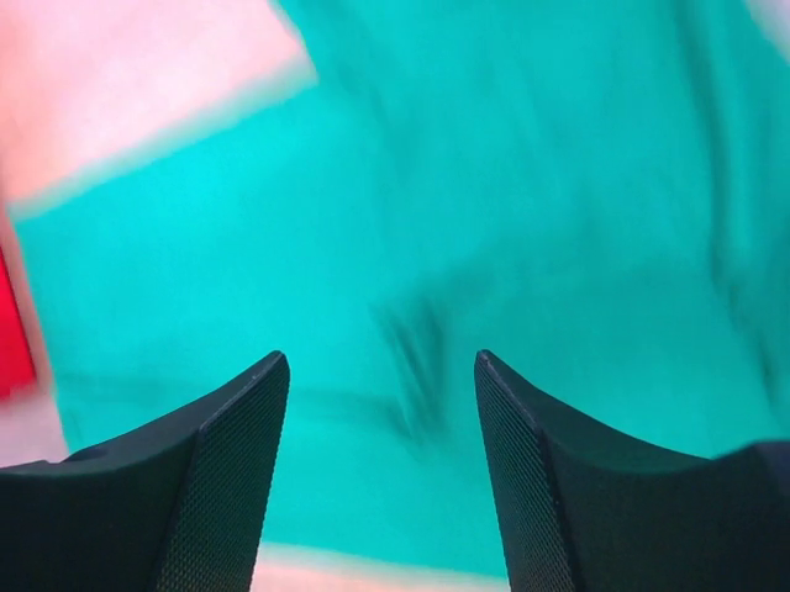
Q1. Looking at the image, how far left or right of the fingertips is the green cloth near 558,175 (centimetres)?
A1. Right by 8.7cm

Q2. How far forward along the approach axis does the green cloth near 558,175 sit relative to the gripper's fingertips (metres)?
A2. Around 0.121m

